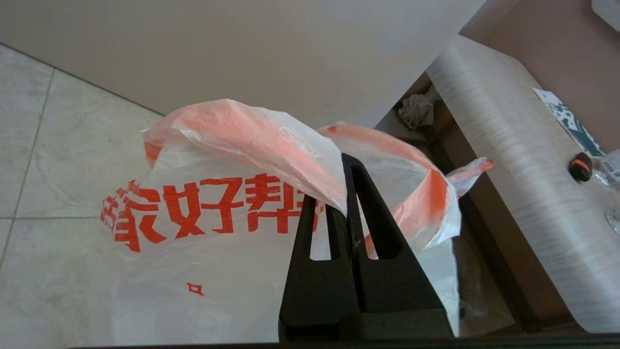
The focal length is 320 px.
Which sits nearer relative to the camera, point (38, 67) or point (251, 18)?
point (251, 18)

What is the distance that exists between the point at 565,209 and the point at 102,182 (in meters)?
0.833

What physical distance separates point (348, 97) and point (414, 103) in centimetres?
59.4

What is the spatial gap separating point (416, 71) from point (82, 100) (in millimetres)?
710

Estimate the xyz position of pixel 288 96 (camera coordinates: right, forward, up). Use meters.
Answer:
(-0.039, 0.647, 0.164)

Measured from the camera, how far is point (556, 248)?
1.579 ft

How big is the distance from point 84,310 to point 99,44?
49.3cm

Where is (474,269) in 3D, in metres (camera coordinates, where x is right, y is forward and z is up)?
(0.426, 0.802, -0.235)

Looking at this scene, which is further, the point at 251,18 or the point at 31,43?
the point at 31,43

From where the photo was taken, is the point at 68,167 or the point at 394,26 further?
the point at 68,167

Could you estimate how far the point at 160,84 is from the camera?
2.226ft

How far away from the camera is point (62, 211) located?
0.578 meters

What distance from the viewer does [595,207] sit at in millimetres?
544

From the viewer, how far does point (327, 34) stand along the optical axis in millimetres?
528

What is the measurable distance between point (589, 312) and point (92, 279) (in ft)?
2.548

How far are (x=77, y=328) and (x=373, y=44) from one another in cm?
65.2

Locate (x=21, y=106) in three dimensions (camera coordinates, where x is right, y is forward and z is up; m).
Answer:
(-0.573, 0.638, 0.141)

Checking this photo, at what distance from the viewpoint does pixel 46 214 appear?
56.4 cm

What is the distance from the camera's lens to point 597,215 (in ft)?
1.741

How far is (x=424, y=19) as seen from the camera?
481 mm

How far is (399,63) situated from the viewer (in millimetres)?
545
